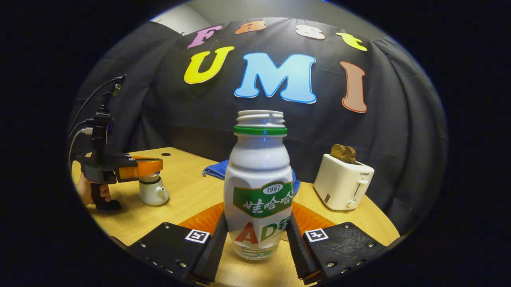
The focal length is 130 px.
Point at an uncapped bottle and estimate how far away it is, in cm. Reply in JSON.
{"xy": [258, 187], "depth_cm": 7.7}
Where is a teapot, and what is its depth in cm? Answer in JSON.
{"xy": [153, 191], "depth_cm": 19.4}
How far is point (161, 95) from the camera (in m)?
0.600
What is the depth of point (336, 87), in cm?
41.6
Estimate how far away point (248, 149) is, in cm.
8.3
